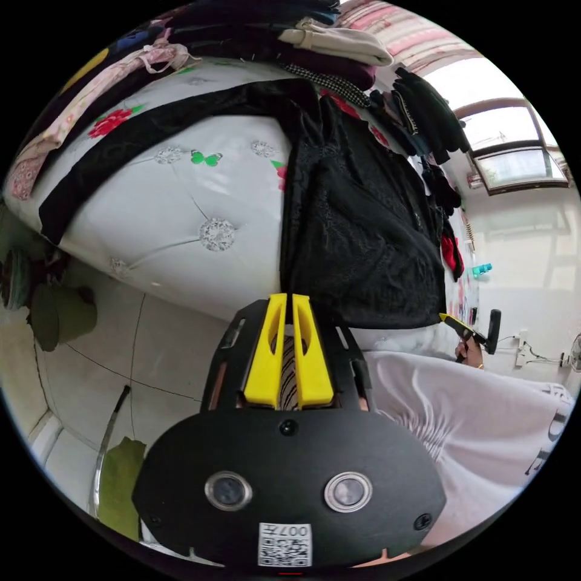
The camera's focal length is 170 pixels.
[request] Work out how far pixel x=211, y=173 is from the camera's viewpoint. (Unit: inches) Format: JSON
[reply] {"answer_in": 5.6}
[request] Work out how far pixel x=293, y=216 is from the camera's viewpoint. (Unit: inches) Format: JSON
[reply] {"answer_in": 7.0}
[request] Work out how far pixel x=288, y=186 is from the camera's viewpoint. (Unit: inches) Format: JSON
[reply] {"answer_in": 7.2}
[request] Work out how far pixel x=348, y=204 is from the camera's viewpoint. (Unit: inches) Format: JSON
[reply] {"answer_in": 8.5}
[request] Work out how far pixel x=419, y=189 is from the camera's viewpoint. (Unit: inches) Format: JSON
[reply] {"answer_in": 14.1}
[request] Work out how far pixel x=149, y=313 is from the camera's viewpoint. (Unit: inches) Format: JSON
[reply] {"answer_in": 27.7}
